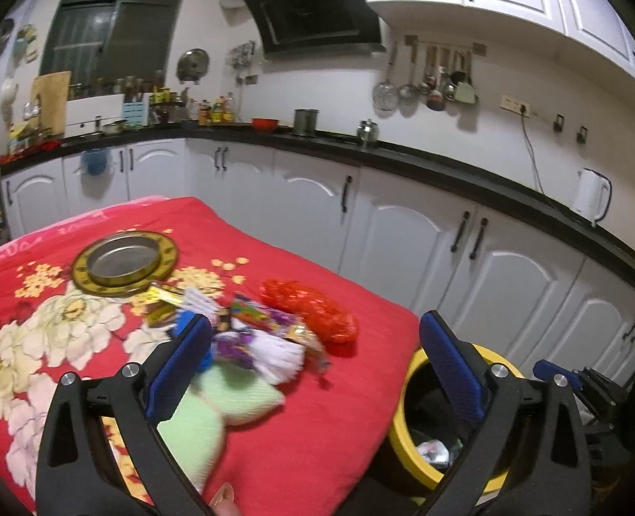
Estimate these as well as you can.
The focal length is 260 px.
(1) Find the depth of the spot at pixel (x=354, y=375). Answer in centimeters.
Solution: Maybe 24.8 cm.
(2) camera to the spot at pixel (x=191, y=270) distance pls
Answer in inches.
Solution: Roughly 13.7 in from the viewpoint.
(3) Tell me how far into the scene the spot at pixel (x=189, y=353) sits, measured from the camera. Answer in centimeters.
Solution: Roughly 8.4 cm.
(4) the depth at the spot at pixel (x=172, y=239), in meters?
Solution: That's 0.402 m.
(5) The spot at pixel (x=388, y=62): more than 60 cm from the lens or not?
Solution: yes
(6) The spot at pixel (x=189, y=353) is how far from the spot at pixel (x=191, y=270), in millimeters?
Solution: ~299 mm
